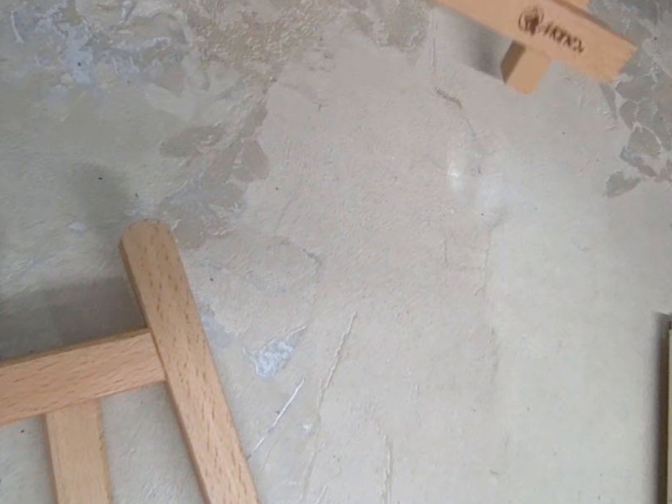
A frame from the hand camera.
I'd like the distance from the camera to point (300,73). A rough figure will do.
=> 28 cm
Taking point (181,481) as the closer one, how much farther is point (450,29)? A rough figure will do.
=> 8 cm
How far away does point (626,136) sit from the point where this was shot? A rough figure will do.
=> 36 cm
Is point (618,318) more remote from the camera than point (562,22)? (yes/no)
=> Yes
